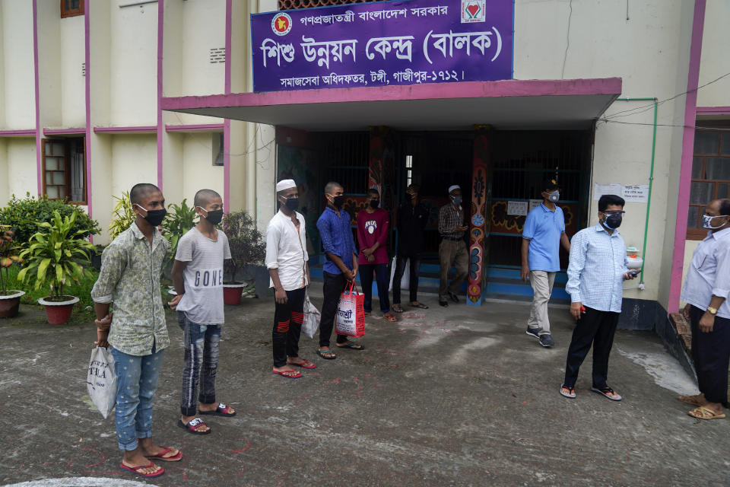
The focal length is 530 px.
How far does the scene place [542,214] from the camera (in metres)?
6.24

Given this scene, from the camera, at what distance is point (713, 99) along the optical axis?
659 cm

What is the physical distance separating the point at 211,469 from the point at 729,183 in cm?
702

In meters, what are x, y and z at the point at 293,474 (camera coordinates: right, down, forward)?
(-0.46, 1.49, 3.42)

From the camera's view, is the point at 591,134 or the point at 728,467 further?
the point at 591,134

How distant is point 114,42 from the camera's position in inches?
419

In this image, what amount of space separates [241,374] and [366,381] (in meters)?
1.23

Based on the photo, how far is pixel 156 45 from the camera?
1030cm

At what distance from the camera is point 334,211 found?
18.2ft

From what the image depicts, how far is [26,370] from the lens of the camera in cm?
521

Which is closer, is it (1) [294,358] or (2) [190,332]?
(2) [190,332]

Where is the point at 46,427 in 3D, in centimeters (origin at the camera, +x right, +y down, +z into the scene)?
(-240, 138, 400)

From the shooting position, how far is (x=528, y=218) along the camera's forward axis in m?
6.30

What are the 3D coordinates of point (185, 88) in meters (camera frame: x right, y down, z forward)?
(-3.40, -2.93, 10.05)

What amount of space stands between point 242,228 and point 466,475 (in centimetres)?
595

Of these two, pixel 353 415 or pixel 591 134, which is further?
pixel 591 134

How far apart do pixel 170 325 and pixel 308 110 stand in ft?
11.1

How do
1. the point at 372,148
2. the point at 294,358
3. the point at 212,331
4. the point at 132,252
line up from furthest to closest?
the point at 372,148, the point at 294,358, the point at 212,331, the point at 132,252

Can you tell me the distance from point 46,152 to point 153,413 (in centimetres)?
941

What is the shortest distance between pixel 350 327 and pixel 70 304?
3897 millimetres

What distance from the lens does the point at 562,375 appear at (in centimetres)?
530

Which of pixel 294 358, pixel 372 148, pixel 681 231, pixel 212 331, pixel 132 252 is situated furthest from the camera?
pixel 372 148

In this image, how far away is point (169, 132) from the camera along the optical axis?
9.91 meters
